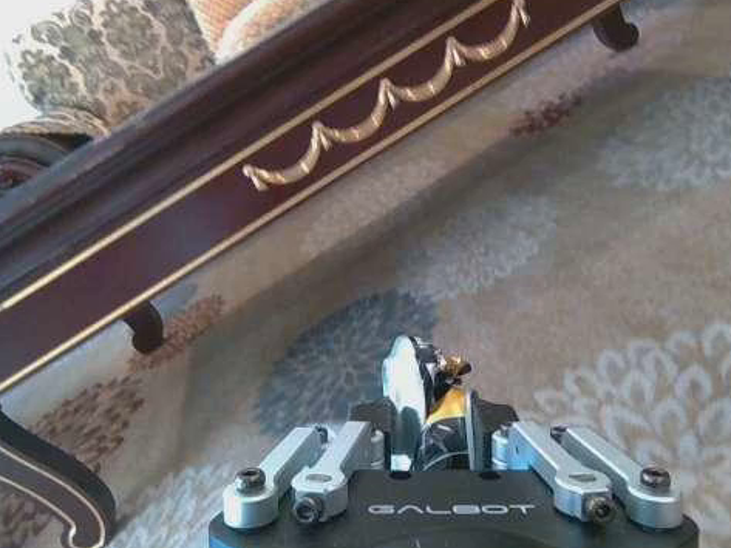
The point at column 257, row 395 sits 1.140 m from the camera.
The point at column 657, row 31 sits 1.587 m from the camera.
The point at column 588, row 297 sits 0.852 m from the camera.
